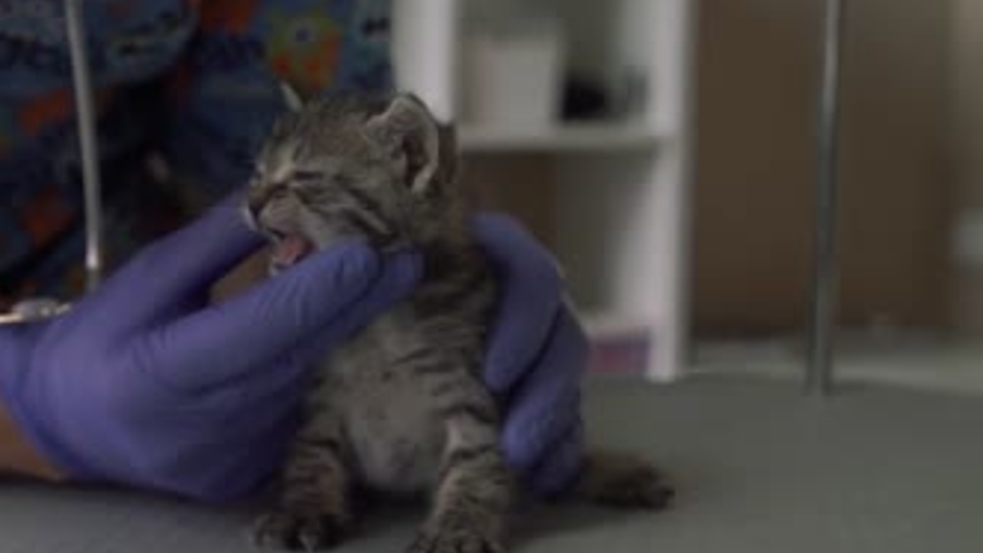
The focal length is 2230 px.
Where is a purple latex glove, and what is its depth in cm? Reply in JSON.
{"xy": [188, 362], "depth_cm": 78.5}
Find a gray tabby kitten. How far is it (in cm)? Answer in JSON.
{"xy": [407, 350], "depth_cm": 83.2}
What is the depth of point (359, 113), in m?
0.83
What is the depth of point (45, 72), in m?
0.91
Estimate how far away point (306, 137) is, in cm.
84.1
